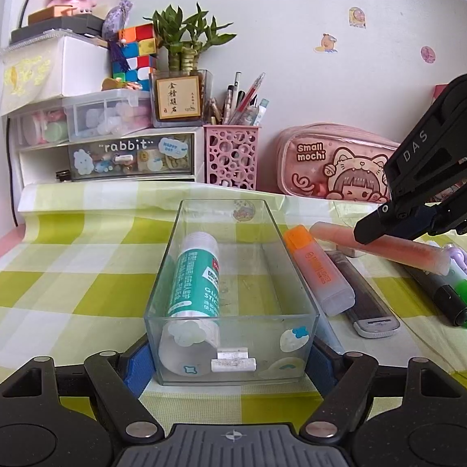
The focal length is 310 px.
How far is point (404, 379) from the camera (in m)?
0.081
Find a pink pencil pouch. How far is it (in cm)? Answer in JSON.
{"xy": [325, 160], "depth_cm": 35.9}
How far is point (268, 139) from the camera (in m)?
0.427
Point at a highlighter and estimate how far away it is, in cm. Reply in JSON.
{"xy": [330, 287], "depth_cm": 19.1}
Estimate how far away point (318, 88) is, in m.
0.388
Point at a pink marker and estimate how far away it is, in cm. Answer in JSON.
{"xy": [420, 256], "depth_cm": 16.6}
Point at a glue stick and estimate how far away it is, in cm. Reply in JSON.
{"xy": [189, 344], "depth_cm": 12.1}
